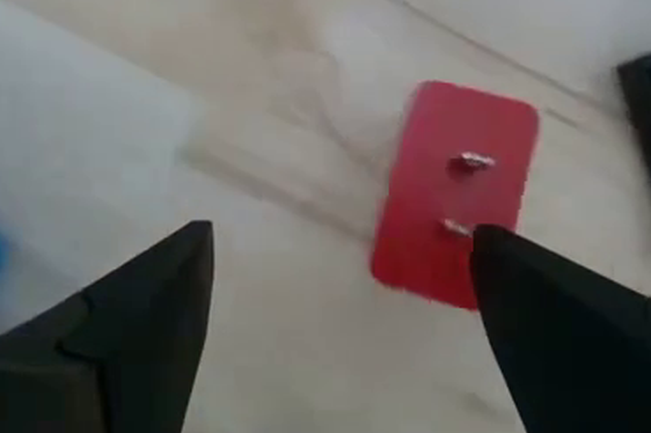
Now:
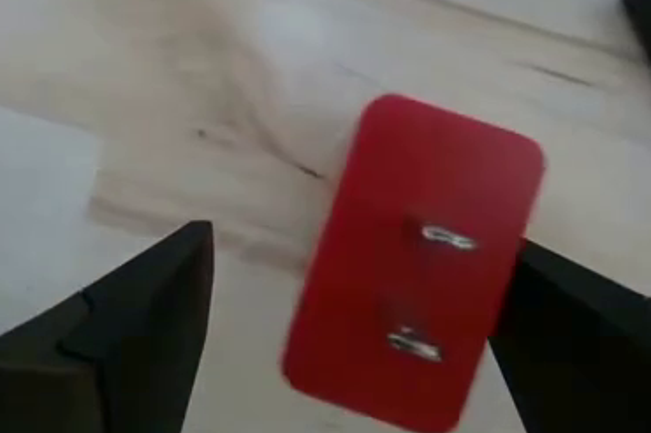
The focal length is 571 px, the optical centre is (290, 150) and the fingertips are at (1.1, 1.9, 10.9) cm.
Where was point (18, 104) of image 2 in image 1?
[141, 64]
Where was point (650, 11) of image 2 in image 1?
[634, 80]
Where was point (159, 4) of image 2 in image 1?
[264, 7]
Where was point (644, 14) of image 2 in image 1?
[631, 82]
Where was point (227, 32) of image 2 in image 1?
[312, 37]
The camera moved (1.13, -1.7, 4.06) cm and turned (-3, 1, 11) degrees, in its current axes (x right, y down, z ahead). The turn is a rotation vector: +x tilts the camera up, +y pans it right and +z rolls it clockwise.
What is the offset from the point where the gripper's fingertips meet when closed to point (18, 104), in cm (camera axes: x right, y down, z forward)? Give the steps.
Match in image 1: (141, 64)
Lens distortion: small
With the camera's turn undone = (141, 64) rotated by (3, -1, -11) degrees = (112, 64)
Shift in x = 112 − 18 = 94 px
Pixels from centre = 112 − 290 = -178 px
Depth = (focal length × move right − pixels from centre × move ahead) / shift = (571 × 1.13 − (-178) × 4.06) / 94 = (645.23 − (-722.68)) / 94 = 1367.91 / 94 = 14.6 cm
Right of the camera = (x − centre x) × depth / focal length = (18 − 290) × 14.6 / 571 = -7.0 cm
Down from the camera = (y − centre y) × depth / focal length = (104 − 150) × 14.6 / 571 = -1.2 cm
Offset = (right, down, depth) − fingertips = (-7.0, -1.2, 14.6) − (1.1, 1.9, 10.9) = (-8.1, -3.1, 3.7) cm
Between the fingers? no
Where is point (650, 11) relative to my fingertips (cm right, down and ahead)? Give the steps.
Match in image 1: (634, 80)
Lens distortion: small
With the camera's turn undone = (634, 80) rotated by (3, -1, -11) degrees = (602, -13)
Shift in x = 602 − 650 = -48 px
Pixels from centre = 602 − 290 = 312 px
Depth = (focal length × move right − pixels from centre × move ahead) / shift = (571 × 1.13 − 312 × 4.06) / (-48) = (645.23 − 1266.72) / (-48) = -621.49 / (-48) = 12.9 cm
Right of the camera = (x − centre x) × depth / focal length = (650 − 290) × 12.9 / 571 = 8.1 cm
Down from the camera = (y − centre y) × depth / focal length = (11 − 150) × 12.9 / 571 = -3.1 cm
Offset = (right, down, depth) − fingertips = (8.1, -3.1, 12.9) − (1.1, 1.9, 10.9) = (7.0, -5.0, 2.0) cm
Between the fingers? no
